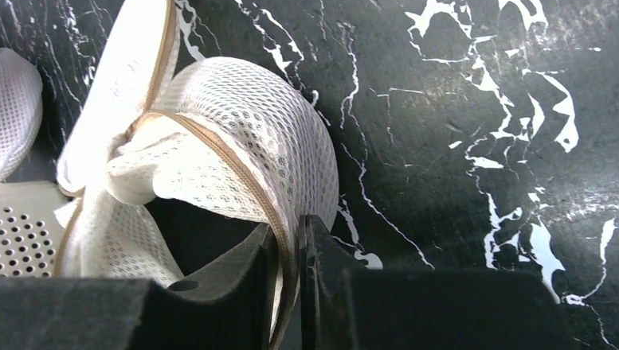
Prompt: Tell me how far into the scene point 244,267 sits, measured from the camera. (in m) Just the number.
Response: 0.085

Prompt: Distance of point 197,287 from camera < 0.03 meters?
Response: nope

